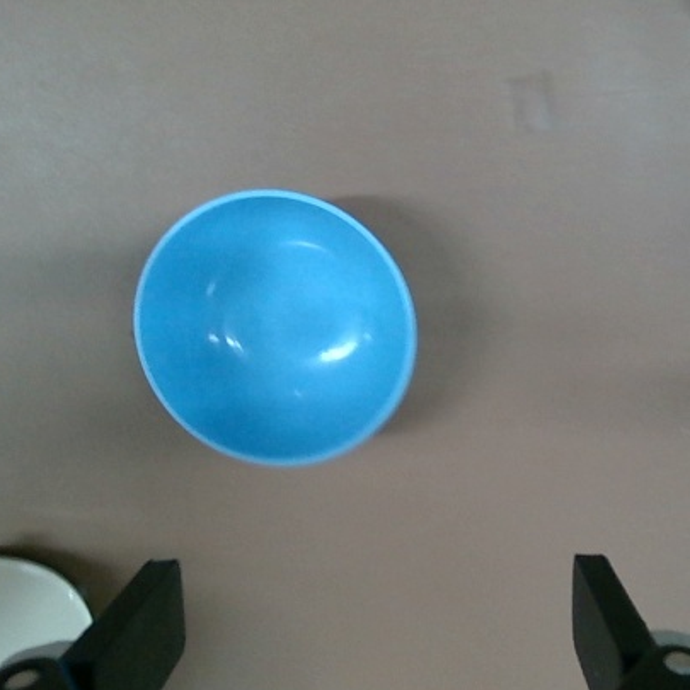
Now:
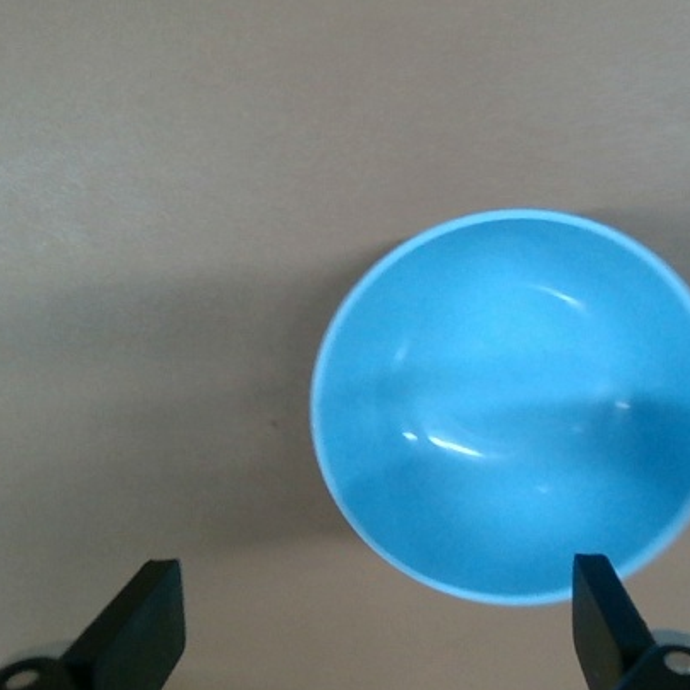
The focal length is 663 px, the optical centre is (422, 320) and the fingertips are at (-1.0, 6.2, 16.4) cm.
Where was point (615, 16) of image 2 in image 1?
[391, 50]
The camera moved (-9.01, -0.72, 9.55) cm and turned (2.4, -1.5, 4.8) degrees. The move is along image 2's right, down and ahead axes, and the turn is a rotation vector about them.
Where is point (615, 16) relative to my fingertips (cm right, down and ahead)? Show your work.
Match in image 1: (391, 50)
Lens distortion: small
Corrected for the turn = (391, 50) rotated by (-2.4, 1.5, -4.8) degrees = (388, 85)
Shift in x = 388 - 615 = -227 px
Pixels from centre = 388 - 422 = -34 px
Depth = (focal length * move right - pixels from centre * move ahead) / shift = (663 * (-9.01) - (-34) * 9.55) / (-227) = (-5973.63 - (-324.7)) / (-227) = -5648.93 / (-227) = 24.9 cm
Right of the camera ~ 7.3 cm
Down from the camera ~ -11.5 cm
Offset = (right, down, depth) - fingertips = (7.3, -11.5, 24.9) - (-1.0, 6.2, 16.4) = (8.3, -17.7, 8.5) cm
Would closing now pinch that exact spot? no
